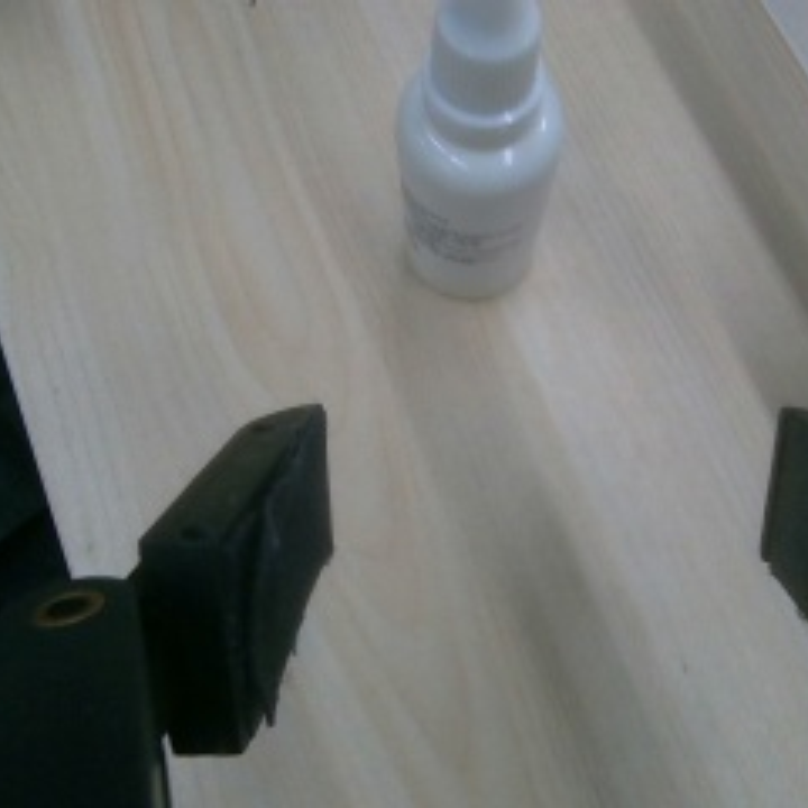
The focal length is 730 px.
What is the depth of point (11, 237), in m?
0.17
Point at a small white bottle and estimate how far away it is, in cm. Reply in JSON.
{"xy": [479, 109], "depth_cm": 11.7}
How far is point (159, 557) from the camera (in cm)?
6.8
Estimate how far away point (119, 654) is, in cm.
6.0
